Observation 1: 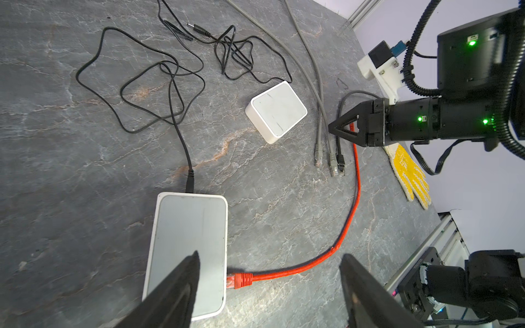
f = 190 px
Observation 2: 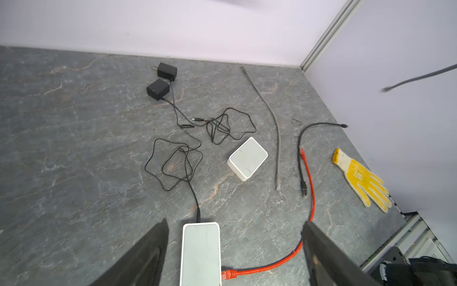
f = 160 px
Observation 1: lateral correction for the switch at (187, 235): left
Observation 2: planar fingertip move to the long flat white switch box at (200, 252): 53 millimetres left, 210 millimetres down
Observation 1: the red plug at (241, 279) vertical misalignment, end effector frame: 106 millimetres down
